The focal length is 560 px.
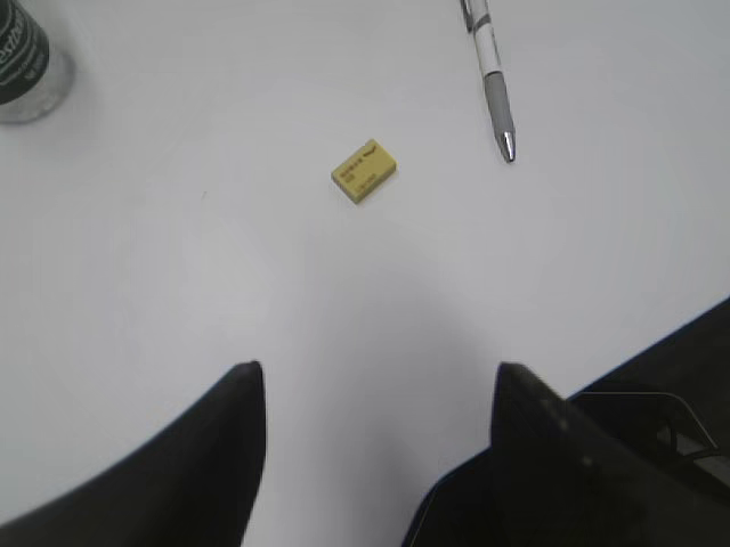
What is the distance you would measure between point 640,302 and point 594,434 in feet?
0.811

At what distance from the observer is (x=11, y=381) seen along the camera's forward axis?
290 mm

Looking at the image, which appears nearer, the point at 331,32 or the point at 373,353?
the point at 373,353

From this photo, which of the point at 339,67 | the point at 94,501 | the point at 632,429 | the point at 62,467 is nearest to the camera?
the point at 94,501

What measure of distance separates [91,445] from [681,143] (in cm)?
36.4

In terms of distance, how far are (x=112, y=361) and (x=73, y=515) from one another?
0.813 feet

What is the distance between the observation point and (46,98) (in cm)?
31.9

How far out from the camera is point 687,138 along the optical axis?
1.095 feet

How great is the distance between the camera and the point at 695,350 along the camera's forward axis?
104.3 centimetres

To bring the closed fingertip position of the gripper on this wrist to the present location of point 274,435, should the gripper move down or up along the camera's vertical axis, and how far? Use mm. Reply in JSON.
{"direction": "down", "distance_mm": 61}

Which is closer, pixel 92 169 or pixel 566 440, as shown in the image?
pixel 566 440

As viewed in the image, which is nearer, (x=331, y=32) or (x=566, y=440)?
(x=566, y=440)

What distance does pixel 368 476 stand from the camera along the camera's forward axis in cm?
28.1

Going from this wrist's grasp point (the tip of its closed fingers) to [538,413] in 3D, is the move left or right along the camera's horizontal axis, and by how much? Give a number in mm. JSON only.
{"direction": "right", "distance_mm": 27}

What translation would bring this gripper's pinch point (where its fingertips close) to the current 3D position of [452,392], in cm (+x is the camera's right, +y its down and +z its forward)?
(4.3, 4.1, 17.2)

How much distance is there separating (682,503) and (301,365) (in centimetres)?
23.8

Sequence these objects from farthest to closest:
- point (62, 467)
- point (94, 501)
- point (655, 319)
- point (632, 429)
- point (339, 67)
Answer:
1. point (632, 429)
2. point (339, 67)
3. point (655, 319)
4. point (62, 467)
5. point (94, 501)

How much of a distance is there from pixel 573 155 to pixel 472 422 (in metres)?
0.164

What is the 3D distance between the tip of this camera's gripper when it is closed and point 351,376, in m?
0.177

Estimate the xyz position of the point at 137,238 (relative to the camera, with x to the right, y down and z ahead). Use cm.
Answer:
(-12.6, -0.8, 31.1)

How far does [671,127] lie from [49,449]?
1.258 ft

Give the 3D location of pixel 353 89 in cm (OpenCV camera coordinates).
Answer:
(-0.7, -9.9, 33.8)

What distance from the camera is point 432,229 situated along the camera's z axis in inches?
12.45

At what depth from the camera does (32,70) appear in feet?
0.981

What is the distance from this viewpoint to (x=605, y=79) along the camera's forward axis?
34.3 centimetres

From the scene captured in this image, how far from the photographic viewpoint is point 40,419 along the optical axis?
0.285 metres

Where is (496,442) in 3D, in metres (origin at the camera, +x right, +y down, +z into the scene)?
(0.027, 0.039, 0.116)
